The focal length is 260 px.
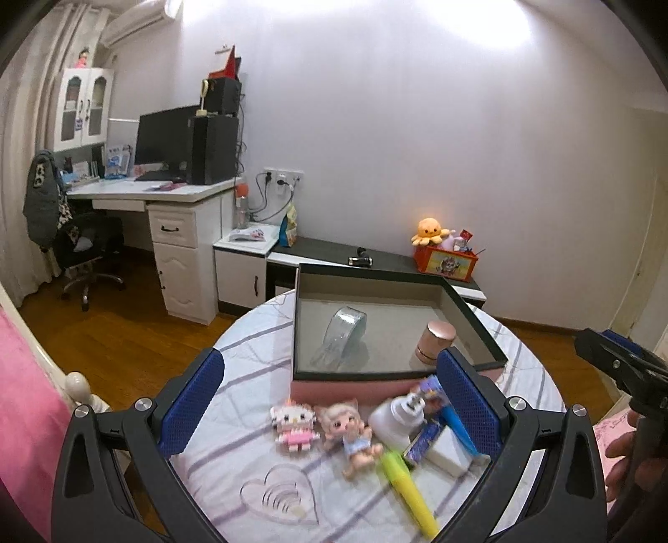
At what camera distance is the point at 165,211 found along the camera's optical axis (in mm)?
997

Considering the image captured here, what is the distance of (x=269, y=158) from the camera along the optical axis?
1.366 meters

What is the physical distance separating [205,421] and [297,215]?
1.389m

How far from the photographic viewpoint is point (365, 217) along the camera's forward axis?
146.0 cm

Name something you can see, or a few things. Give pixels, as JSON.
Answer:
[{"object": "clear tape dispenser", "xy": [343, 334]}]

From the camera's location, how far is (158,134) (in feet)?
3.855

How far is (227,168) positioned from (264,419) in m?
1.355

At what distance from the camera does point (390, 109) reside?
1161 millimetres

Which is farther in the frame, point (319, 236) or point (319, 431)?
point (319, 236)

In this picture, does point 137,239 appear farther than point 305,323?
Yes

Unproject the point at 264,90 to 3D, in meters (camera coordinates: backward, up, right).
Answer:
(-1.172, 1.061, -0.366)

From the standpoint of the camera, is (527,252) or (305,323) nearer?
(305,323)

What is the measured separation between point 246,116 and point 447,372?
1599 mm

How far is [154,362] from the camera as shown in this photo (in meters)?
0.997

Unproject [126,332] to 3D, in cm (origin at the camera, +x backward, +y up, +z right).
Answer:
(-109.8, -32.6, -113.5)

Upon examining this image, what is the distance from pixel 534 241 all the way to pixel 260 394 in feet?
6.185

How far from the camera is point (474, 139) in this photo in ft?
3.777

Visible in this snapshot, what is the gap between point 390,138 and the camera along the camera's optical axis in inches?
48.73
